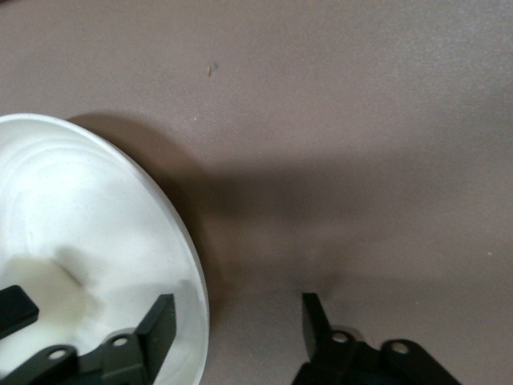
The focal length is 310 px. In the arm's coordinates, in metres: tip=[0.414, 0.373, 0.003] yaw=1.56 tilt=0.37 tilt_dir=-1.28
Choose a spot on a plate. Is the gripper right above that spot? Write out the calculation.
Plate: at (94, 241)
Spot straight below the gripper: (244, 297)
Offset right in the picture ≈ -0.099 m
Offset up in the picture ≈ 0.023 m
Picture right, in the arm's axes = (cos(yaw), sin(yaw)) = (cos(1.56), sin(1.56)) = (0.011, 1.000)
Picture up, in the arm's axes = (-sin(yaw), cos(yaw)) = (-1.000, 0.011)
Move = offset right × picture right + offset up × picture up = -0.099 × (0.011, 1.000) + 0.023 × (-1.000, 0.011) = (-0.024, -0.099) m
Goal = tip + move = (0.414, 0.373) + (-0.024, -0.099) = (0.390, 0.274) m
Length of the move = √((-0.024)² + (-0.099)²) = 0.102 m
Lined up (within 0.02 m)? 0.102 ≥ 0.02, so no
